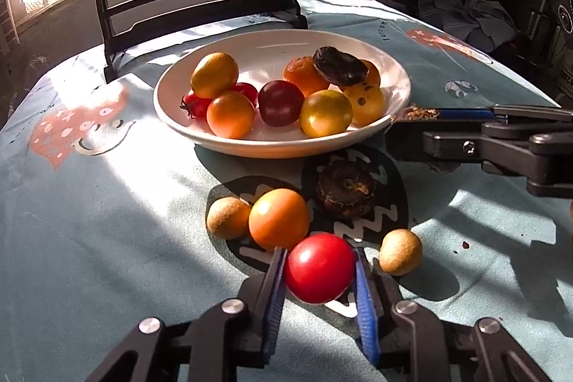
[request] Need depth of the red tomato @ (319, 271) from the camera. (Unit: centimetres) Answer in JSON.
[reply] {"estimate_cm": 10.3}
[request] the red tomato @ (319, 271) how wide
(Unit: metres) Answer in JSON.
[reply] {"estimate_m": 0.030}
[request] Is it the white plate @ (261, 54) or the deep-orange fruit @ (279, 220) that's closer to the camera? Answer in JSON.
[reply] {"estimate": "deep-orange fruit"}
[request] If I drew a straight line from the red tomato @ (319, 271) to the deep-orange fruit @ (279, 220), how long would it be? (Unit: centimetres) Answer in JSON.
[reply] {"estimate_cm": 5.1}
